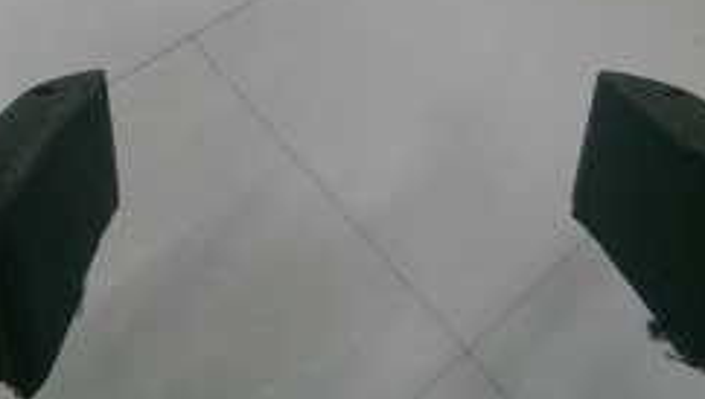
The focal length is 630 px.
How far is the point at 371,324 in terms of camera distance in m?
0.124

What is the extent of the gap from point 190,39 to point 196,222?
0.046 metres

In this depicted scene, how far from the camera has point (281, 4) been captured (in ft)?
0.500

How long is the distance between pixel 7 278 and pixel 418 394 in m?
0.077

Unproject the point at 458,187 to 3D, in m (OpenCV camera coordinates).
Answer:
(0.023, -0.003, 0.138)

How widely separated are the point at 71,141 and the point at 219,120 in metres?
0.055

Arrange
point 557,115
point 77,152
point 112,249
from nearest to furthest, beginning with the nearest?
point 77,152 → point 112,249 → point 557,115

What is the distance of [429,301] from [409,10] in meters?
0.073

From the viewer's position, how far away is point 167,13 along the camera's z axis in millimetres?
148

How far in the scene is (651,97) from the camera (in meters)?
0.091

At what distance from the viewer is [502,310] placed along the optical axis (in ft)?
0.422

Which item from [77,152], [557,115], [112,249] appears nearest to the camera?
[77,152]

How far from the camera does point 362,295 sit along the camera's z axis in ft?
0.415

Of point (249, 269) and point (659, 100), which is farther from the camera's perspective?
point (249, 269)

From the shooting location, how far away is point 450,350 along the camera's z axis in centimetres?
12.4

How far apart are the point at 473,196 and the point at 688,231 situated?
58mm

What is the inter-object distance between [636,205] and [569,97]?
64 millimetres

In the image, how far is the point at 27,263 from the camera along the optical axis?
0.073m

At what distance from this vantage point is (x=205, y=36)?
147 mm

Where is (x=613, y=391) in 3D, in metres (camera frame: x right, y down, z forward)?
(0.049, 0.036, 0.125)

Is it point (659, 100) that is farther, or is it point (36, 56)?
point (36, 56)

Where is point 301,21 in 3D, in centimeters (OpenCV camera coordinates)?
(-1.3, -4.3, 15.1)

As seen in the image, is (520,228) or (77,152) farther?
(520,228)
